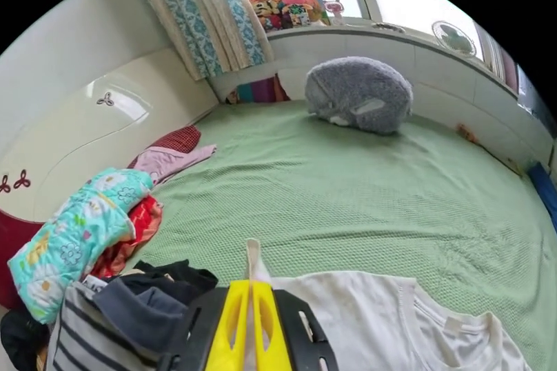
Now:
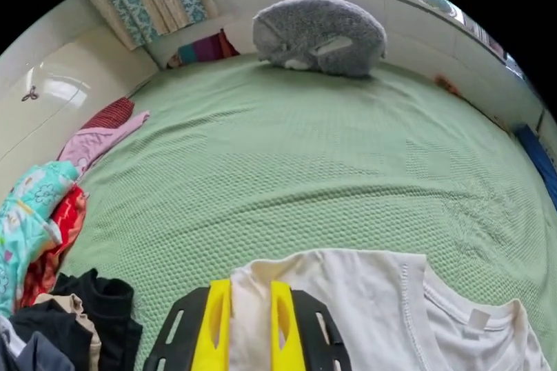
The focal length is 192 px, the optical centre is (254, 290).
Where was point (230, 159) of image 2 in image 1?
[290, 202]
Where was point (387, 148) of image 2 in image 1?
[399, 202]
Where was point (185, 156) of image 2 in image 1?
[254, 193]
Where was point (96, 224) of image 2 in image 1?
[175, 230]
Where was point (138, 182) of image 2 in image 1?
[215, 205]
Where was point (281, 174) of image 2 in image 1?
[324, 218]
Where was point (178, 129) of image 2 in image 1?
[245, 168]
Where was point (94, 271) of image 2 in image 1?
[187, 261]
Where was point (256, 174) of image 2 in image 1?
[308, 216]
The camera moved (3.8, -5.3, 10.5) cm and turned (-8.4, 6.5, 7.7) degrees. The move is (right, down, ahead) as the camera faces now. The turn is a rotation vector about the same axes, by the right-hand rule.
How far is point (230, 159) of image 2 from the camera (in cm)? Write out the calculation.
Match in image 1: (290, 202)
Lens distortion: too large to triangulate
Depth by eye ≈ 23.4 cm
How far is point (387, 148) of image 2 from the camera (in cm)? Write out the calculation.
Match in image 1: (399, 202)
Lens distortion: too large to triangulate
Depth by eye ≈ 19.8 cm
